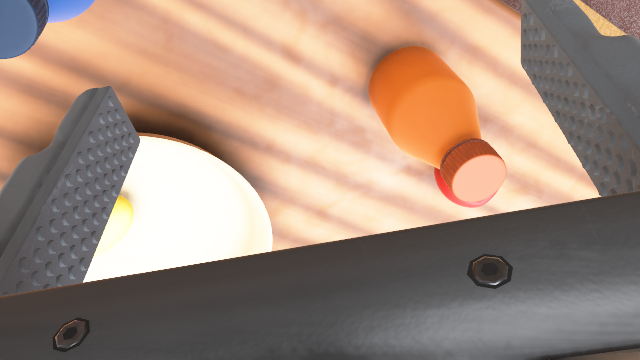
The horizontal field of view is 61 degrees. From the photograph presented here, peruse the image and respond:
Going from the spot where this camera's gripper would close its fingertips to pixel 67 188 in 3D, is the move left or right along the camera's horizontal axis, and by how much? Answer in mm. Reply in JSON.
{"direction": "left", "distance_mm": 55}

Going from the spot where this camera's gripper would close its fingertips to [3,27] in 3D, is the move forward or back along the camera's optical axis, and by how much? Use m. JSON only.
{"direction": "forward", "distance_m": 0.052}

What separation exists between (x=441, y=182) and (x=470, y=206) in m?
0.032

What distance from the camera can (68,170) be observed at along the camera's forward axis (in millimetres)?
124

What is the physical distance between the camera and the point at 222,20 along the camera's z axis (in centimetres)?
38.6

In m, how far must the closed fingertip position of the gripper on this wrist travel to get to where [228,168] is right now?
0.256

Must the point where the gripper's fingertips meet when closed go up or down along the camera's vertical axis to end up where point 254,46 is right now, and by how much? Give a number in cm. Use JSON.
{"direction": "up", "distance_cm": 6.9}

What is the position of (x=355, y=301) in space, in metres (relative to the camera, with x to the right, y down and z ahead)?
(0.004, 0.014, 0.061)

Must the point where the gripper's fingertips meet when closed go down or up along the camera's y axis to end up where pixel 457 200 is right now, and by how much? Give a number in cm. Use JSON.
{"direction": "down", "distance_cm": 4.7}

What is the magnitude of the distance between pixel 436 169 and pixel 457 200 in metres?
0.033

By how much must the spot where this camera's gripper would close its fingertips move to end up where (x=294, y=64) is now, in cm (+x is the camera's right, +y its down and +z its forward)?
(-1.8, -5.9, 26.5)

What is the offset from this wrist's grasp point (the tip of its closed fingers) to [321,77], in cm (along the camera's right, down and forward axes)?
(0.3, -5.1, 27.6)

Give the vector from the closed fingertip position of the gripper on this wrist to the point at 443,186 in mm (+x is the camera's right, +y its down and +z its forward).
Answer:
(107, 35, 314)

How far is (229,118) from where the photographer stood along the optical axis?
0.430 metres

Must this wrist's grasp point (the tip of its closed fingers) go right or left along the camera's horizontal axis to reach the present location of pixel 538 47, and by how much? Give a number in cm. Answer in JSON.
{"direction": "right", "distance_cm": 5.3}

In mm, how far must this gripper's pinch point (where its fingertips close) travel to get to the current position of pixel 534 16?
58

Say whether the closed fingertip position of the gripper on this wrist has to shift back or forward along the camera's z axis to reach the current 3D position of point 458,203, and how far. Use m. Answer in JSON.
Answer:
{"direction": "forward", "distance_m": 0.315}

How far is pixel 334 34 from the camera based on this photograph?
40.8 centimetres

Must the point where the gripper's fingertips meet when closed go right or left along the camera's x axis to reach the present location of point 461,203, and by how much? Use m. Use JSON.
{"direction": "right", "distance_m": 0.122}
